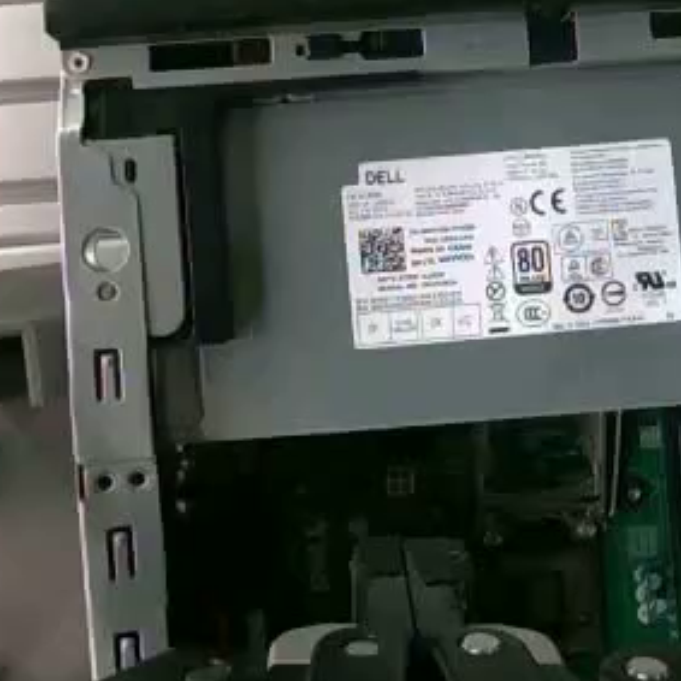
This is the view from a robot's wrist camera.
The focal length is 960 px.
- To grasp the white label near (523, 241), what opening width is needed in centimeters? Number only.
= 4.2
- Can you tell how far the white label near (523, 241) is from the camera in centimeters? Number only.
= 22.0
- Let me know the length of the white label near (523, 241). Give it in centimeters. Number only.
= 7.7
